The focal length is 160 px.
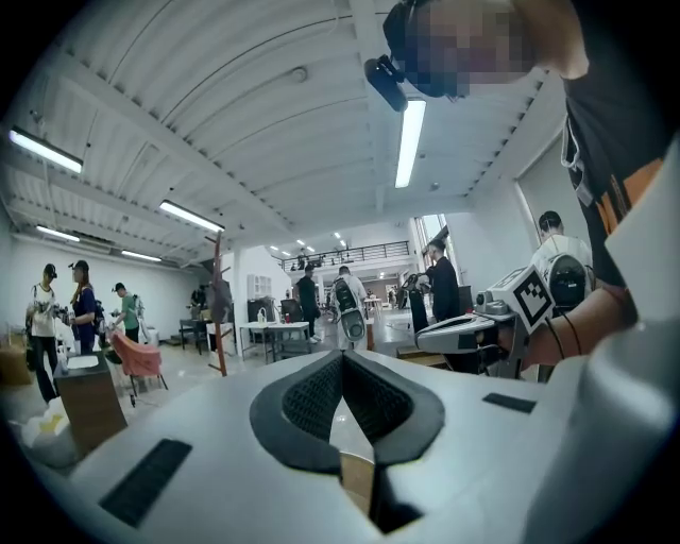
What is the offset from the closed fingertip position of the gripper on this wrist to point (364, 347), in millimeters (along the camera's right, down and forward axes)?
(358, 1107, 2099)

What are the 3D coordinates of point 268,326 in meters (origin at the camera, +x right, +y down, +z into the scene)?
(-1.413, 1.121, 2.882)

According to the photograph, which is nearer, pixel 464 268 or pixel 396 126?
pixel 396 126

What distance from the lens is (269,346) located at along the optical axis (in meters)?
3.137

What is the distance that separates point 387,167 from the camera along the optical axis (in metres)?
1.942

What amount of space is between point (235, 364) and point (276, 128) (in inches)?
153.33

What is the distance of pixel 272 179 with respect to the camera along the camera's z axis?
1.970m

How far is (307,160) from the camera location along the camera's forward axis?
5.756 ft

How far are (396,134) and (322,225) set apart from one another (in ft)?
7.135

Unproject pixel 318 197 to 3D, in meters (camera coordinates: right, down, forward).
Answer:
(-0.374, -1.240, 2.560)

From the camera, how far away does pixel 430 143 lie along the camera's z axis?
152.9 cm

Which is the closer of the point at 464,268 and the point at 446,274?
the point at 446,274

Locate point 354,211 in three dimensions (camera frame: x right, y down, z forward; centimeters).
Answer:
(28.5, -117.2, 310.6)

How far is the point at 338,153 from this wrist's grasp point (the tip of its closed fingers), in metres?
2.158

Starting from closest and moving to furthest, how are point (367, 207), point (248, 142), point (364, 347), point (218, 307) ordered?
point (218, 307), point (248, 142), point (364, 347), point (367, 207)

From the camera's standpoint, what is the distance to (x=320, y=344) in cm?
308.8

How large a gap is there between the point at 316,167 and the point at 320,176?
19.7cm

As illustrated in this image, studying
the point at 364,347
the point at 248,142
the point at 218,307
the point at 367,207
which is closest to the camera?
the point at 218,307

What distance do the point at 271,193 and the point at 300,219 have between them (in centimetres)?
99.7

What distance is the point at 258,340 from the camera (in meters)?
3.378

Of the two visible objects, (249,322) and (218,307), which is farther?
(249,322)

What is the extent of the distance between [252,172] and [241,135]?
0.590 m

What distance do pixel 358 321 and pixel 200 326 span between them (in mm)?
4133

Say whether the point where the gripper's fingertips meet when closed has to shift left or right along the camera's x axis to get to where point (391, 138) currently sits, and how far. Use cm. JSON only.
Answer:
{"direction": "right", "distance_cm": 58.1}

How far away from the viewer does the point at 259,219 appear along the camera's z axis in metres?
2.971

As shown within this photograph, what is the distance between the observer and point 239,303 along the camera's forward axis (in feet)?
11.302

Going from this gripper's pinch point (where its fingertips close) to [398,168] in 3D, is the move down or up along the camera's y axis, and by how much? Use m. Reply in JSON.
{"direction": "up", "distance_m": 1.188}
